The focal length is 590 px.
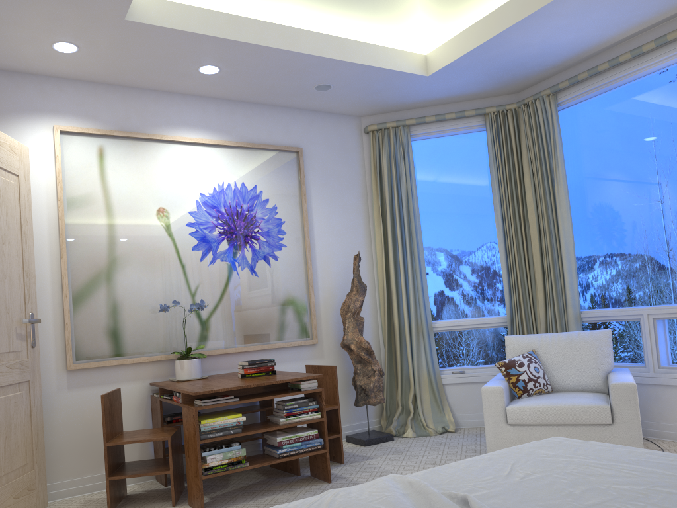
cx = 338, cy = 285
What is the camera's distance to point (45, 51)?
3.22m

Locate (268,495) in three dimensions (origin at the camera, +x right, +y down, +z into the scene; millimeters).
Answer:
(-370, 1116, 3107)

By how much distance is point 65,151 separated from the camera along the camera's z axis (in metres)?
3.53

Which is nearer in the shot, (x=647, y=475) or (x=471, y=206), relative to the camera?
(x=647, y=475)

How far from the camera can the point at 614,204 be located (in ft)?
12.8

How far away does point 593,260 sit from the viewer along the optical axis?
4059 mm

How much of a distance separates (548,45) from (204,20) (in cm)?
211

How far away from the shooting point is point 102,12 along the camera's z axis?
2888 millimetres

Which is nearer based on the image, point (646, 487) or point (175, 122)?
point (646, 487)

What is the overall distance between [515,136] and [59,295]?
3.35 m

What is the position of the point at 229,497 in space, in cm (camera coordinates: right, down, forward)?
(-59, 114, 314)

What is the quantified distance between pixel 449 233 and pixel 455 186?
0.38m

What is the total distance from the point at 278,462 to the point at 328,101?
2.60 metres

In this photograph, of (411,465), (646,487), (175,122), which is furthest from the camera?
(175,122)

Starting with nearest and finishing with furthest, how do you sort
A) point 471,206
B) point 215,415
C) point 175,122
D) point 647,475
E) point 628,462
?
point 647,475 → point 628,462 → point 215,415 → point 175,122 → point 471,206

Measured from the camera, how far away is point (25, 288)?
314 cm

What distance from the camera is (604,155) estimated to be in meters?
3.95

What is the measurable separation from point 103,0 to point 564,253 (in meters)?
3.20

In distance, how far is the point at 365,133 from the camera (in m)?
4.70

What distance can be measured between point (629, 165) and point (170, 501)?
3.47 m

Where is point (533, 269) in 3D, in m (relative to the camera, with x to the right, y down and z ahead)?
(1.45, -0.12, 4.34)

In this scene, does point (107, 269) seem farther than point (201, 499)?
Yes

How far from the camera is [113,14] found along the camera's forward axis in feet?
9.54
